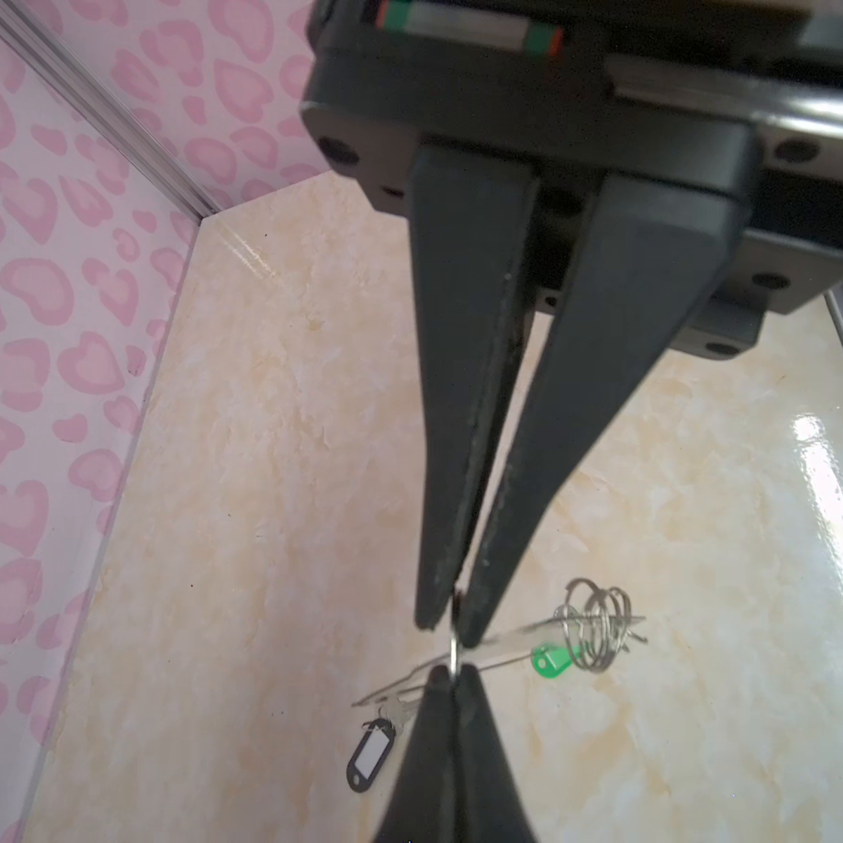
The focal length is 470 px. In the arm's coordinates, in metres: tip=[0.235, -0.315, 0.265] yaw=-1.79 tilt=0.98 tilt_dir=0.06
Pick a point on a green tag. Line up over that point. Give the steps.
Green tag: pixel (550, 659)
Spot straight below the gripper: (593, 677)
Offset right in the picture: about -0.027 m
Offset up in the picture: about 0.009 m
Picture right, in the arm's axes = (cos(yaw), sin(yaw)) = (cos(-1.79), sin(-1.79)) = (-0.217, -0.976)
Picture up, in the arm's axes = (-sin(yaw), cos(yaw)) = (0.976, -0.217)
Move = offset right * picture right + offset up * picture up = -0.027 * (-0.217, -0.976) + 0.009 * (0.976, -0.217) = (0.015, 0.024) m
Target = tip + move = (0.235, -0.315) + (0.015, 0.024) = (0.250, -0.291) m
Length of the move = sqrt(0.015^2 + 0.024^2) = 0.028 m
Lined up already (within 0.02 m)? 0.028 >= 0.02, so no
